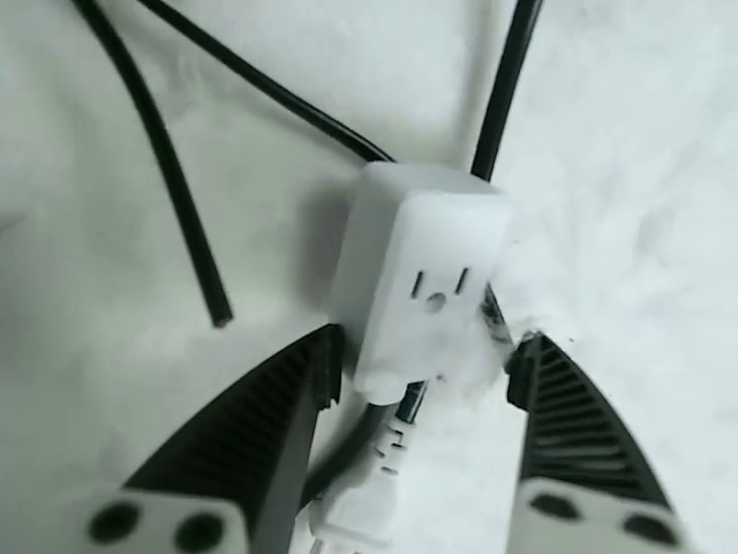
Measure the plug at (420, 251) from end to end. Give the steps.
Actual size ~ 5.9 cm
Opposite edges: (383, 404), (442, 166)
Size in the image = sqrt((442 - 383)**2 + (404 - 166)**2) = 245 px
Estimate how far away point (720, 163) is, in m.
0.13
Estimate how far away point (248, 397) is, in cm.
10.3
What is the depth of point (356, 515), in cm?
15.4
